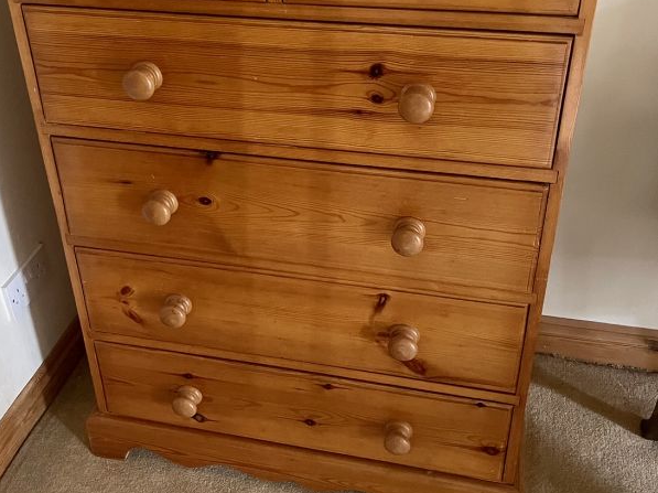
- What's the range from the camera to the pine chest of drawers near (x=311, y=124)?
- 1.66 m.
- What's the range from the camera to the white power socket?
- 2.15 m.
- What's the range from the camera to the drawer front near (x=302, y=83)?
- 1.63 m.
